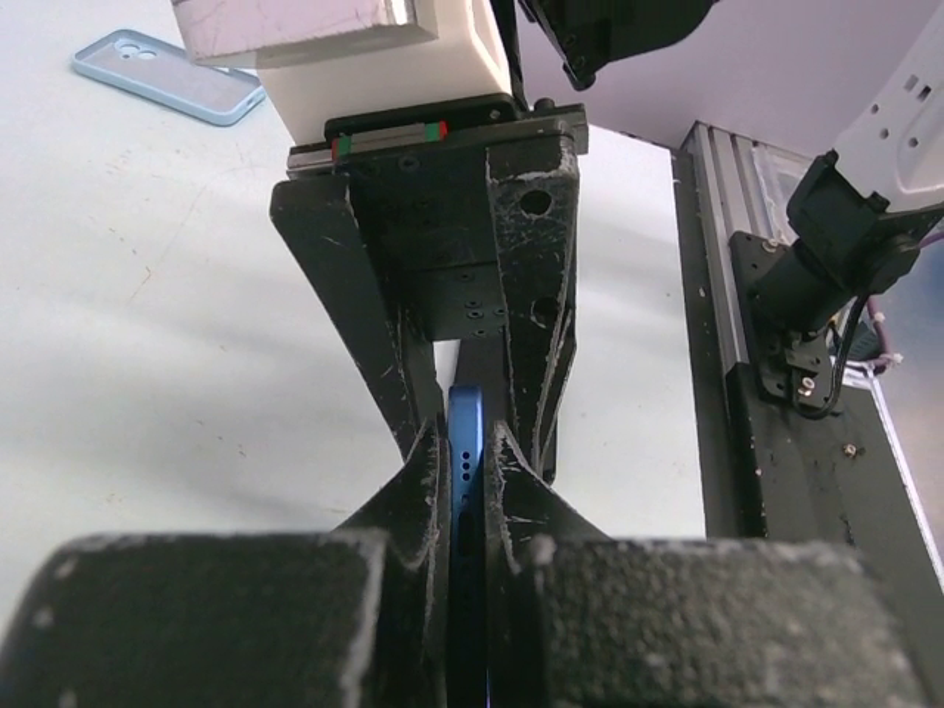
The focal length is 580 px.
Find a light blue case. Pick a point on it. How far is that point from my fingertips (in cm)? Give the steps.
Where the fingertips would meet: pixel (470, 427), depth ≈ 14.9 cm
Light blue case: pixel (129, 59), depth ≈ 51.9 cm
Ahead = object depth - fingertip depth = 51.9 - 14.9 = 37.0 cm
Right of the fingertips ≈ -31.5 cm
Down from the fingertips ≈ -28.9 cm
Distance = √(ahead² + right² + down²) = √(37.0² + (-31.5)² + (-28.9)²) = 56.5 cm
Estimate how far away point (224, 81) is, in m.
0.532
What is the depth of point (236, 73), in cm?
54.1
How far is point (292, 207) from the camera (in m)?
0.147
